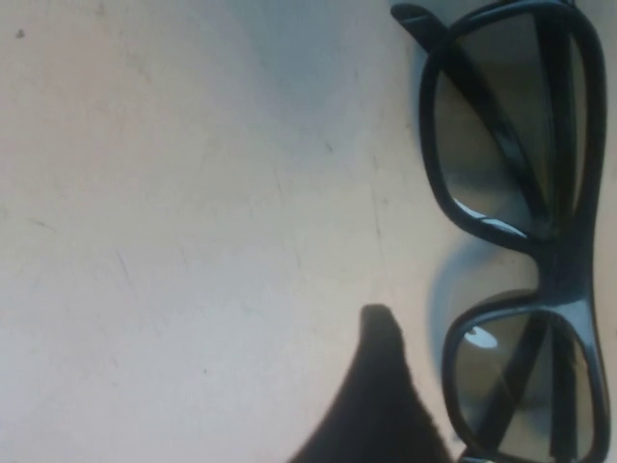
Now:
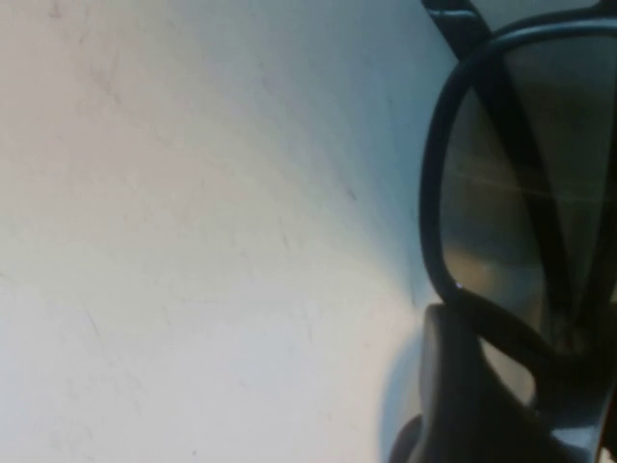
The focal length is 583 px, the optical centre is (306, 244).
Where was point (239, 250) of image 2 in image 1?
[240, 201]
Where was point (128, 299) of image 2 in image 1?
[148, 246]
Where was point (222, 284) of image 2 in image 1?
[226, 230]
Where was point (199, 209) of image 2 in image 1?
[207, 169]
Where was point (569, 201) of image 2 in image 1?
[487, 153]
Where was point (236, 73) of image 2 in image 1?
[238, 60]
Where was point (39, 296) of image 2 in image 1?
[72, 247]
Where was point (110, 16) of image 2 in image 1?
[140, 17]
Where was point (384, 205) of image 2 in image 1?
[352, 161]
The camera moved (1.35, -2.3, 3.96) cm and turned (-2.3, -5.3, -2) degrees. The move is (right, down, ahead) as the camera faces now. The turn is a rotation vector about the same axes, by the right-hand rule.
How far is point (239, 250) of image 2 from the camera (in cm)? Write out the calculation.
Same point in image 1: (240, 201)
Lens distortion: small
Without the rotation = (240, 201) rotated by (2.3, 5.3, 2) degrees = (296, 176)
Parallax in y = 176 − 250 = -74 px
Pixels from centre = 176 − 244 = -68 px
Depth = (focal length × move down − pixels from centre × move ahead) ÷ parallax = (583 × (-2.3) − (-68) × 3.96) ÷ (-74) = (-1340.9 − (-269.28)) ÷ (-74) = -1071.62 ÷ (-74) = 14.5 cm
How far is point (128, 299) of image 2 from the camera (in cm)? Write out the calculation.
Same point in image 1: (148, 246)
Lens distortion: small
Without the rotation = (148, 246) rotated by (2.3, 5.3, 2) degrees = (205, 218)
Parallax in y = 218 − 299 = -81 px
Pixels from centre = 218 − 244 = -26 px
Depth = (focal length × move down − pixels from centre × move ahead) ÷ parallax = (583 × (-2.3) − (-26) × 3.96) ÷ (-81) = (-1340.9 − (-102.96)) ÷ (-81) = -1237.94 ÷ (-81) = 15.3 cm
